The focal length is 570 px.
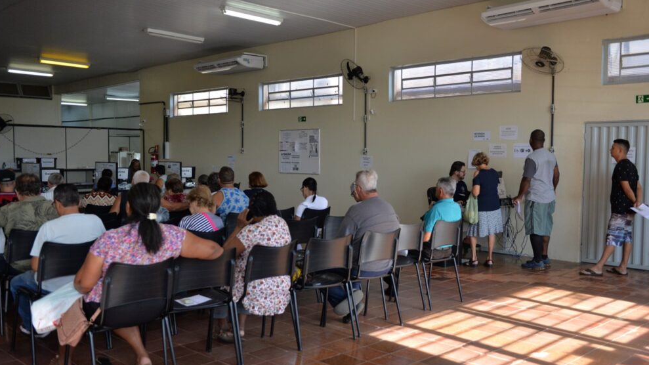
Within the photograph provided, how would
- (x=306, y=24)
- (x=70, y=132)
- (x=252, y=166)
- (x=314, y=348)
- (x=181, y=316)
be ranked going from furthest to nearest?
(x=70, y=132) → (x=252, y=166) → (x=306, y=24) → (x=181, y=316) → (x=314, y=348)

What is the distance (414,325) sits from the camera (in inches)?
169

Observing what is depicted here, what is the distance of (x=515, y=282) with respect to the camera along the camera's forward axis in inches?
229

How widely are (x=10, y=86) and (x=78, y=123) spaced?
622cm

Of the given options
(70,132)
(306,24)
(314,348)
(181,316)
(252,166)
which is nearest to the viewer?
(314,348)

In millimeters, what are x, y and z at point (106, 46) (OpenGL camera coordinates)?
(-4067, 2530, -10722)

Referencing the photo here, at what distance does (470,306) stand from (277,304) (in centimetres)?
201

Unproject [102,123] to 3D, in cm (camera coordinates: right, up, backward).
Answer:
(-800, 214, -2072)

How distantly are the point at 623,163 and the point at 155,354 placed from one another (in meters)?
4.89

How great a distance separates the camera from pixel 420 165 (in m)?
8.21

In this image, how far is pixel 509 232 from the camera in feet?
24.1

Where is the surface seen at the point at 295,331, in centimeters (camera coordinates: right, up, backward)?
(-19, -98, -374)

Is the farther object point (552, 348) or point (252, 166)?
point (252, 166)

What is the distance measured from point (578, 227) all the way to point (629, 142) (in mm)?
1131

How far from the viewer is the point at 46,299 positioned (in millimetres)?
2968

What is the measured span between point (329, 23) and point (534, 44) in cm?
314

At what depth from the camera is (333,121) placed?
9.39 metres

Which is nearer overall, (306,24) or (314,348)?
(314,348)

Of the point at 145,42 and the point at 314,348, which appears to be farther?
the point at 145,42

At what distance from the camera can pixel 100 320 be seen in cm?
286

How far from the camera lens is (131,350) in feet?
12.0

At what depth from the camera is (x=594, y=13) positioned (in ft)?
20.8

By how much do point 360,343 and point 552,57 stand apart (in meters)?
4.64
